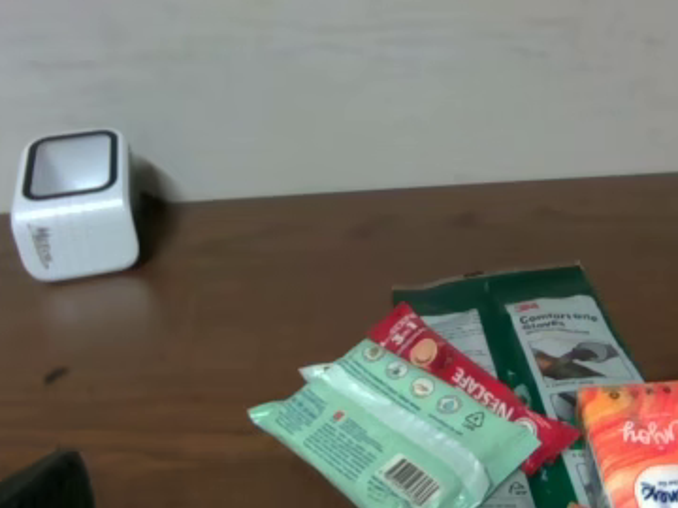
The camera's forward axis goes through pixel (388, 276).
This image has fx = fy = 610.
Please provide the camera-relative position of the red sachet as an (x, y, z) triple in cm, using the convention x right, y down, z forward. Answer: (0.8, 3.6, 38.3)
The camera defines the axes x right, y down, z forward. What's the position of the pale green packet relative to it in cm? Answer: (0.8, 7.9, 29.3)
